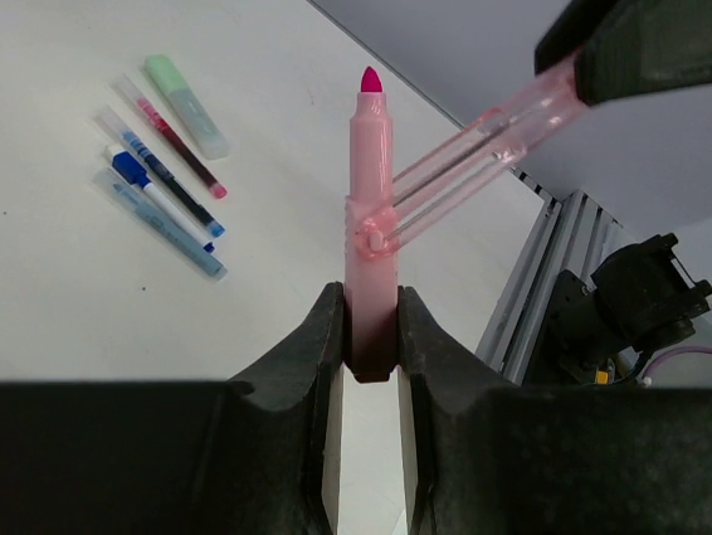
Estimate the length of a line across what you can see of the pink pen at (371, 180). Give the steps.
Physical size ≈ 7.6 cm
Edges: (371, 68), (371, 380)
Size in pixels = 380 - 68 = 312 px
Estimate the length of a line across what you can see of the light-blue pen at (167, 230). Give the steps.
Physical size ≈ 12.1 cm
Edges: (100, 174), (223, 276)
Size in pixels = √((223 - 100)² + (276 - 174)²) = 160 px
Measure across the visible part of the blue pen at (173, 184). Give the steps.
Physical size ≈ 14.1 cm
Edges: (102, 110), (222, 235)
Size in pixels = √((222 - 102)² + (235 - 110)²) = 173 px
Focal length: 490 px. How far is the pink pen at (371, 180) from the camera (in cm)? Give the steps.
Distance from the camera = focal length × physical size / size in pixels = 490 × 7.6 / 312 = 11.9 cm
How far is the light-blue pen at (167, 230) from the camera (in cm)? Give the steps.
Distance from the camera = focal length × physical size / size in pixels = 490 × 12.1 / 160 = 37.1 cm
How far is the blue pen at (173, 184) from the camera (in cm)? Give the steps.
Distance from the camera = focal length × physical size / size in pixels = 490 × 14.1 / 173 = 39.9 cm
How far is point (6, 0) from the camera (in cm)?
41.9
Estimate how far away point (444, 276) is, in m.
0.489
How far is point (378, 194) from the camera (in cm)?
11.6
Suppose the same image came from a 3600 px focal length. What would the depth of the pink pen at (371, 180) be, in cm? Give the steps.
Distance from the camera = focal length × physical size / size in pixels = 3600 × 7.6 / 312 = 87.7 cm
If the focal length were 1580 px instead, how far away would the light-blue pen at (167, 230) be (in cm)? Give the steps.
Distance from the camera = focal length × physical size / size in pixels = 1580 × 12.1 / 160 = 119.5 cm
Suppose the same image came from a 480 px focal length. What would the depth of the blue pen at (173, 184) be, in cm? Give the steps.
Distance from the camera = focal length × physical size / size in pixels = 480 × 14.1 / 173 = 39.1 cm
